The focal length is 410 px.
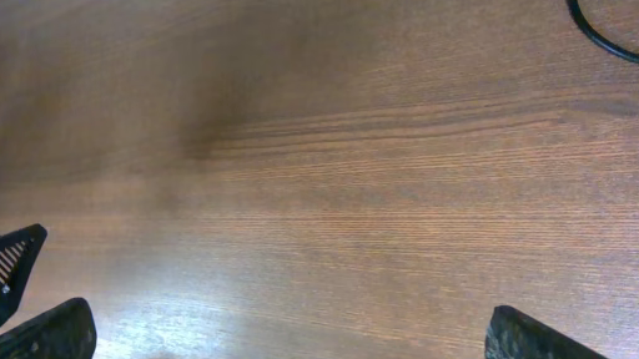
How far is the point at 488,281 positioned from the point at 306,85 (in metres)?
0.249

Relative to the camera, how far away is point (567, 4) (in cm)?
32.4

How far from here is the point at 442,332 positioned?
1.152 feet

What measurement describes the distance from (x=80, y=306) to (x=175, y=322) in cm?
43.7

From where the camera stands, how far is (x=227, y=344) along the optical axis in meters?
0.446

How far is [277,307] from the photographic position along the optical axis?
421 millimetres

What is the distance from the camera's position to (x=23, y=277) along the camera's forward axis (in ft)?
1.083

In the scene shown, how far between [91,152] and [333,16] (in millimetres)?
400

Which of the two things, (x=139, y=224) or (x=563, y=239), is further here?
(x=139, y=224)

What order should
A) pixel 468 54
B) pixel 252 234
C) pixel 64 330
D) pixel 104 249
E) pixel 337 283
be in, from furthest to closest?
pixel 104 249
pixel 252 234
pixel 337 283
pixel 468 54
pixel 64 330

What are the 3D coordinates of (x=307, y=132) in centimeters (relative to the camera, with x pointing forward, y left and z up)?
(41.7, 1.3, 4.8)

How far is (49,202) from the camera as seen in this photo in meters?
0.607

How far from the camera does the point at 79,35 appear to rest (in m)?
0.597

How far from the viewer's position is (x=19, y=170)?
0.650 m

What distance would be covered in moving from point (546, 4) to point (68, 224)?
0.647m

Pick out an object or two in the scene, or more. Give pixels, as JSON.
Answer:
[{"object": "cables", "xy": [619, 51]}]

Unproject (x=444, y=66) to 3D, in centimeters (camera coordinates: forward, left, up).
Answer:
(36.1, -11.0, 9.9)

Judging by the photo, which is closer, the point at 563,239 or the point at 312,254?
the point at 563,239
